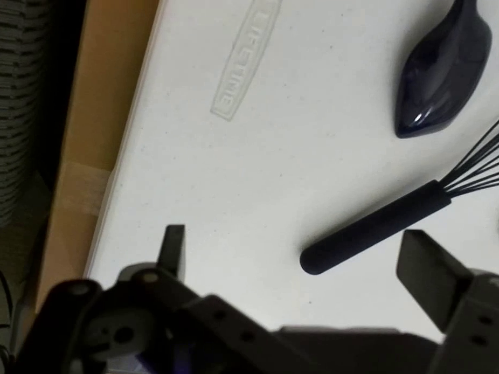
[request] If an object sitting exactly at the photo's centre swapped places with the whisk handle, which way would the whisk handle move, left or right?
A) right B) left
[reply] B
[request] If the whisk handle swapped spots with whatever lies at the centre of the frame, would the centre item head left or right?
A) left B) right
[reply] B
